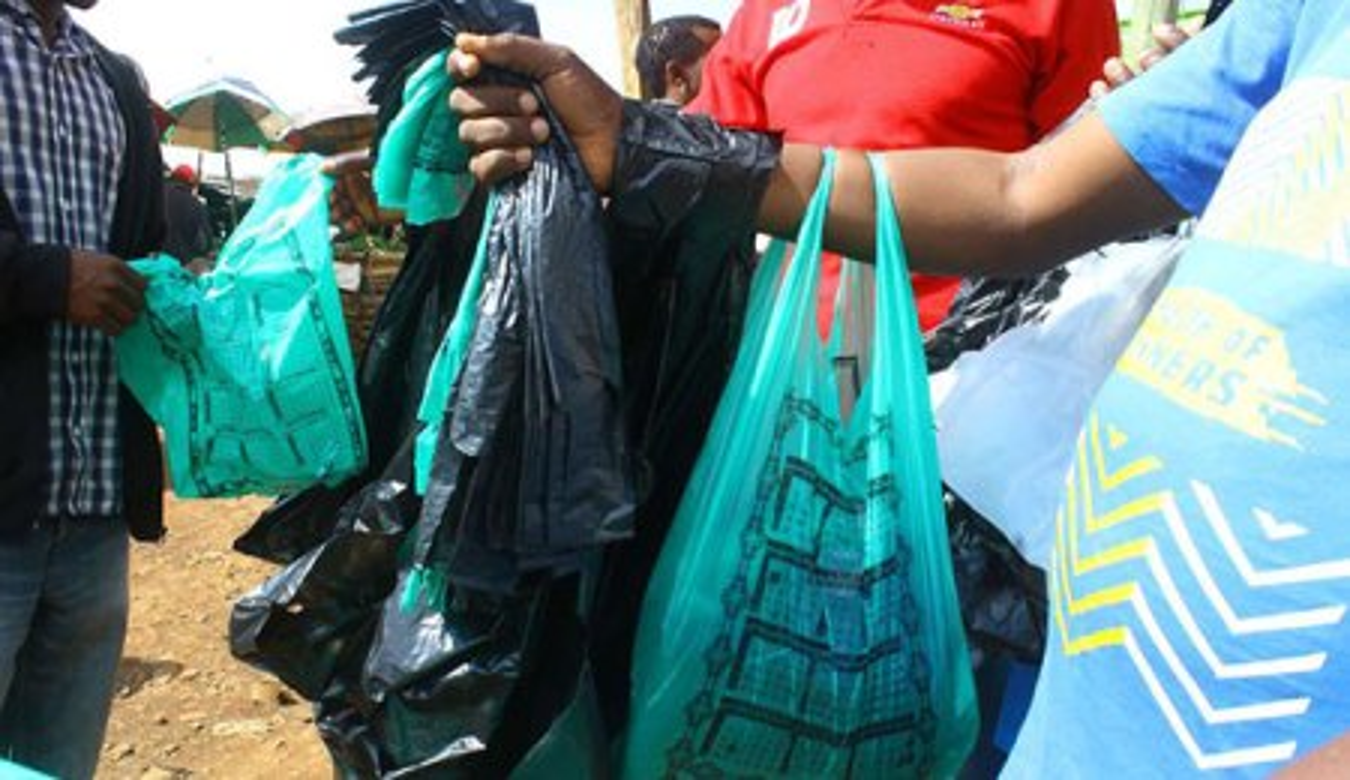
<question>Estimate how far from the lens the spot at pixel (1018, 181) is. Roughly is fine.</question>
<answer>100 cm.</answer>
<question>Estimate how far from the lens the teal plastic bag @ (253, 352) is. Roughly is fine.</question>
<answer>119 cm.</answer>
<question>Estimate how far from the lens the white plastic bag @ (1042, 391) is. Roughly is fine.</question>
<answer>104 cm.</answer>
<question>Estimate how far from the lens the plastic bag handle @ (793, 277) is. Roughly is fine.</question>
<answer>97 cm.</answer>
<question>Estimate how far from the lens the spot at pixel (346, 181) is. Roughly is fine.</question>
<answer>122 cm.</answer>
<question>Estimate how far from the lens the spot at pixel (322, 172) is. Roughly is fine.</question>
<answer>121 cm.</answer>
